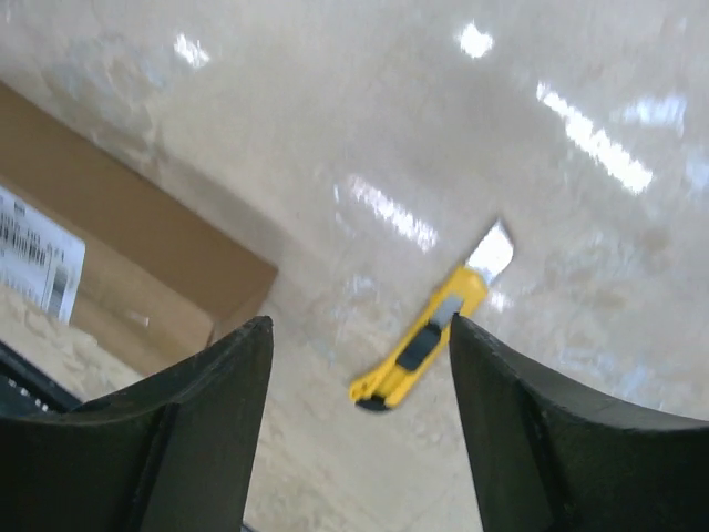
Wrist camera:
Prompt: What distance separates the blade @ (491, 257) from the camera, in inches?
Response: 9.6 inches

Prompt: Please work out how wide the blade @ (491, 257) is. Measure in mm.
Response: 26 millimetres

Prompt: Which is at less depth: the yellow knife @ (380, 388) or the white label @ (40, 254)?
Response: The white label

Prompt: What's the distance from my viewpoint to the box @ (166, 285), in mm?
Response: 221 millimetres

